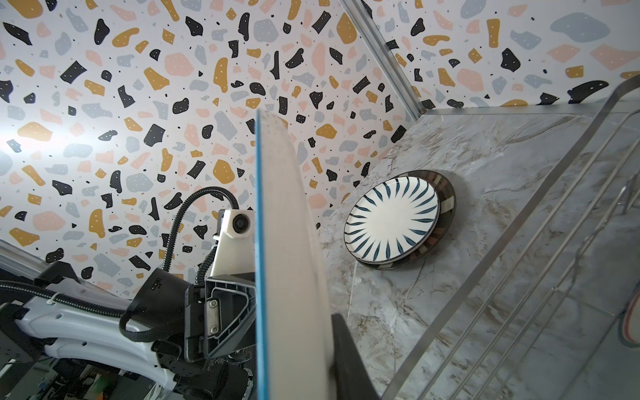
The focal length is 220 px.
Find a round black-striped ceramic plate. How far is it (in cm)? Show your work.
Position in the image: (392, 218)
Edge pixels: (349, 251), (433, 188)
Apparent size = sqrt((433 - 349)**2 + (251 - 188)**2) = 105 px
Physical size ~ 19.4 cm
Depth = focal length * physical size / apparent size = 220 * 19.4 / 105 = 40.6 cm
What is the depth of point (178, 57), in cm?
54.9
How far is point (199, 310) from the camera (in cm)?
22.7
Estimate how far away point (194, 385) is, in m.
0.380
